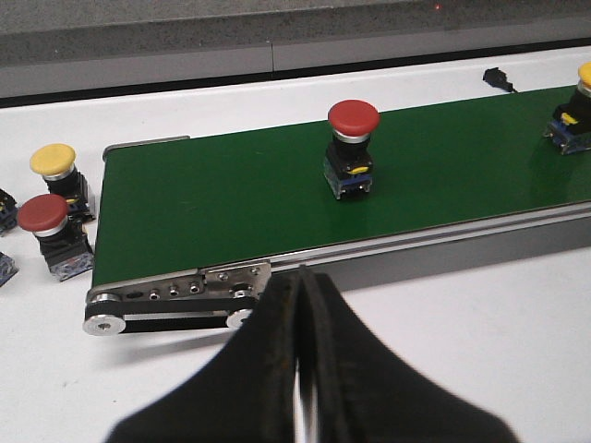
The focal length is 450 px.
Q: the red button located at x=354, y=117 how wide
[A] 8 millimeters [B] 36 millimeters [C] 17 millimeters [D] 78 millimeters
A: [B] 36 millimeters
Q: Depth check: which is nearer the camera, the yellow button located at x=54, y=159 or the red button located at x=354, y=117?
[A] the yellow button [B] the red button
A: [B] the red button
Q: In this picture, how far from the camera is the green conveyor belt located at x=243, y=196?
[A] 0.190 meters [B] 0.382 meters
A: [B] 0.382 meters
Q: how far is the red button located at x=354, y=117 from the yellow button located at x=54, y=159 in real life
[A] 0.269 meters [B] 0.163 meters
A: [A] 0.269 meters
